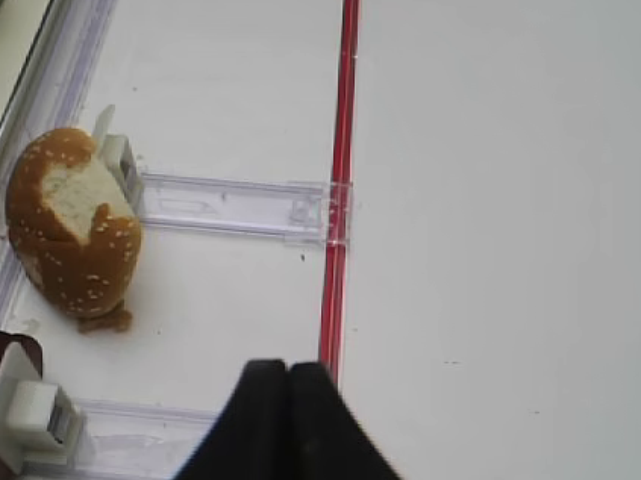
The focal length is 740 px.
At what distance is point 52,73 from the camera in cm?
44.8

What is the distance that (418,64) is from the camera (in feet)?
1.55

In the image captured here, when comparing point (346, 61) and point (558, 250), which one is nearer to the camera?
point (558, 250)

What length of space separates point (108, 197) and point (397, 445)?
171 mm

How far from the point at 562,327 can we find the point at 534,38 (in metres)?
0.21

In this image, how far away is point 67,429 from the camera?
311 mm

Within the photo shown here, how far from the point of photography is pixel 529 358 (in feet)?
1.21

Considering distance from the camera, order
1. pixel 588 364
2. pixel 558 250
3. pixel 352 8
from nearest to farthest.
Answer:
pixel 588 364, pixel 558 250, pixel 352 8

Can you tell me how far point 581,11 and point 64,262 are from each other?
1.257 ft

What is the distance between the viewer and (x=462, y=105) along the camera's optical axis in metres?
0.46

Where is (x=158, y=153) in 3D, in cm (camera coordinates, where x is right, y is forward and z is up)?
(-9.3, 42.0, 5.0)

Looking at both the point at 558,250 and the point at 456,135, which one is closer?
the point at 558,250

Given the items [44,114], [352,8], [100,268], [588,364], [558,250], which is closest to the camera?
[100,268]

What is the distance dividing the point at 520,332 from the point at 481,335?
0.79 inches

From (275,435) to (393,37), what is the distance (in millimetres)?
426

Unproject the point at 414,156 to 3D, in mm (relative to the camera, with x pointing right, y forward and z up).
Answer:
(55, 432, 49)

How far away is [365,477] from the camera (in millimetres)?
84

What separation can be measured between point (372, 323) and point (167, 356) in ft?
0.33

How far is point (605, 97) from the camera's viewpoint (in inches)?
18.39

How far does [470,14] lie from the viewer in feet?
1.65

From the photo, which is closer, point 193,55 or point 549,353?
point 549,353

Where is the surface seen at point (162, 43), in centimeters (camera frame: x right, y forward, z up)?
(-10.1, 46.9, 12.7)

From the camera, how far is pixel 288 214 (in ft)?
1.32
